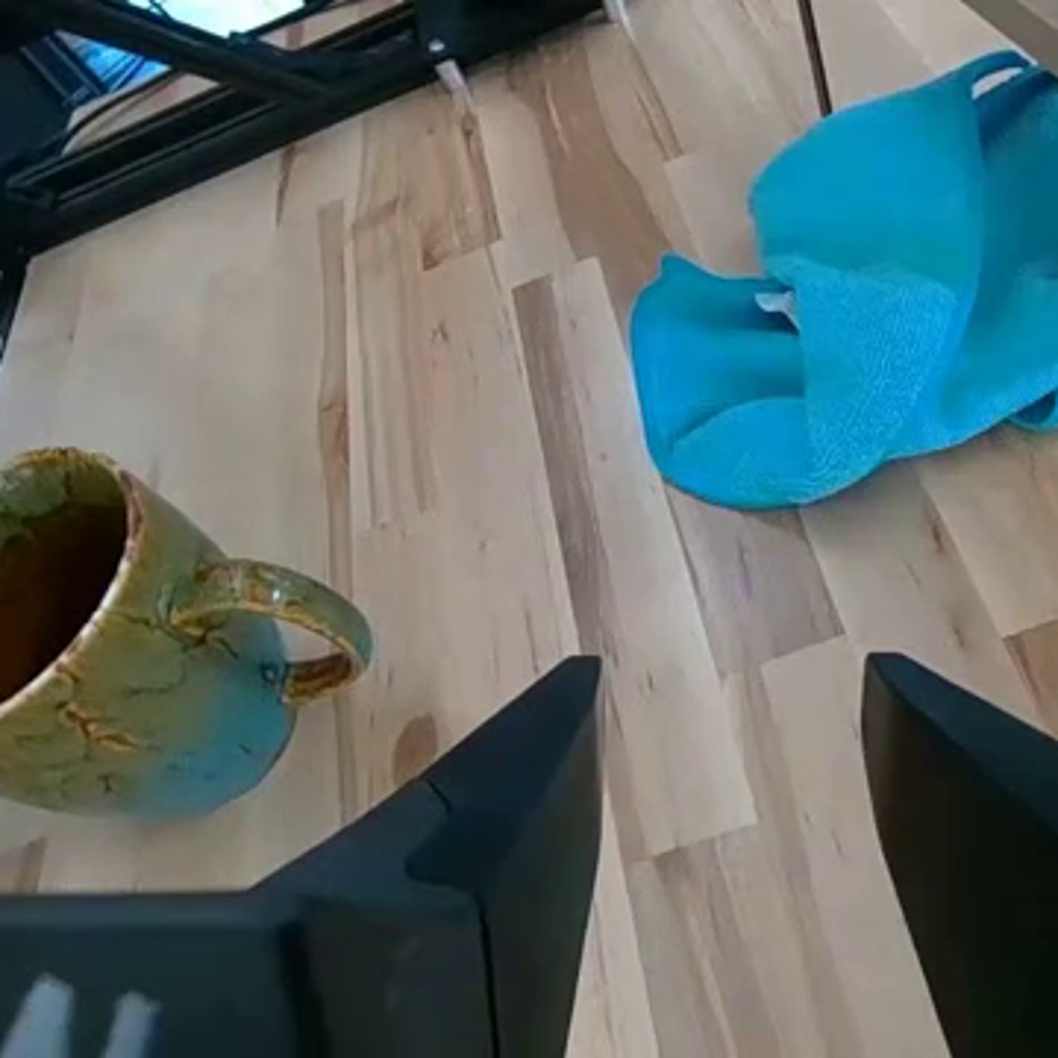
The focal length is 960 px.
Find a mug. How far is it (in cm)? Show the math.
Pixel: (183, 692)
Opposite edges: (13, 796), (178, 512)
Span in the image = sqrt((178 - 13)**2 + (796 - 512)**2) = 328 px
Actual span ~ 9.2 cm
Depth = focal length * actual span / span in the image = 960 * 9.2 / 328 = 26.9 cm
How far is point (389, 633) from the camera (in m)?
0.366
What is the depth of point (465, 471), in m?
0.402
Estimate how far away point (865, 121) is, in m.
0.372
